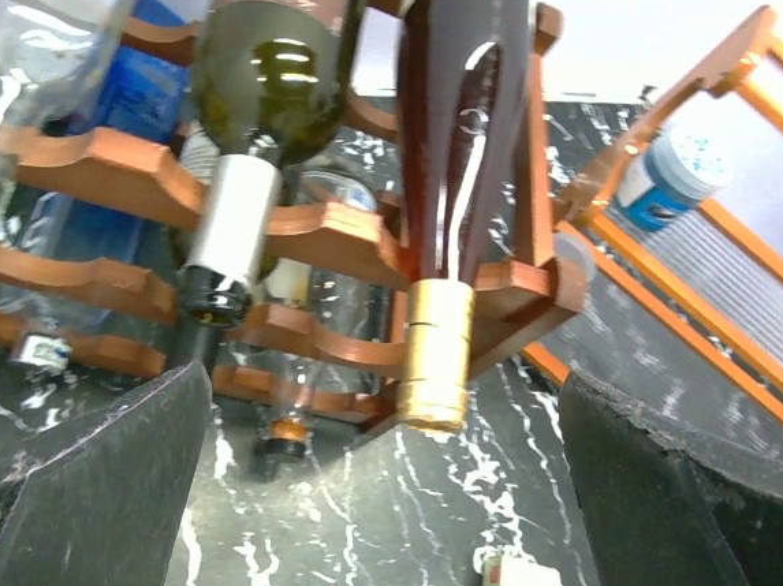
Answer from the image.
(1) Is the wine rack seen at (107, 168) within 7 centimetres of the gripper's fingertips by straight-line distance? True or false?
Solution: False
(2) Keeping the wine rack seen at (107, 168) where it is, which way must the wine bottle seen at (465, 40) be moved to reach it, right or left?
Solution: Left
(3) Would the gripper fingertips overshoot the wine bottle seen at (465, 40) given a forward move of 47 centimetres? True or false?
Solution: True
